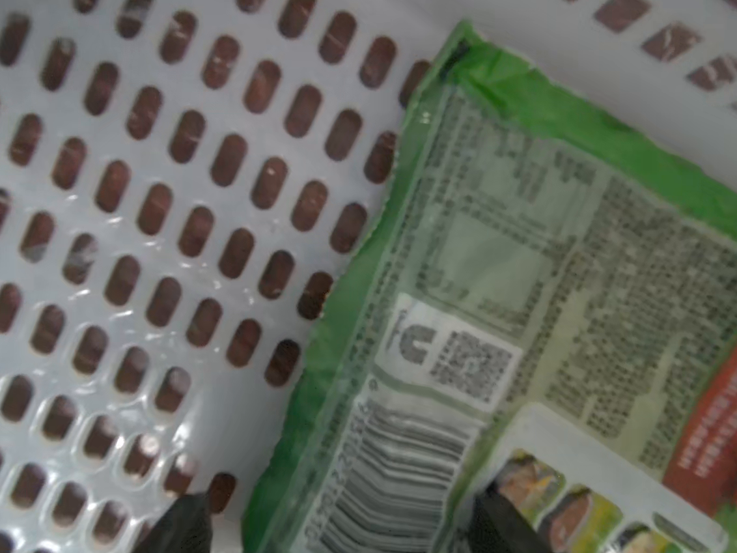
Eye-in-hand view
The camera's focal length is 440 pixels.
Prompt: If you covered the right half of this photo with your hand, would most of the packet near (590, 335) still be visible?
Response: no

Prompt: In the camera image, with column numbers increasing rightward, does the packet near (590, 335) have a smaller or larger column number than the gripper?
Response: larger

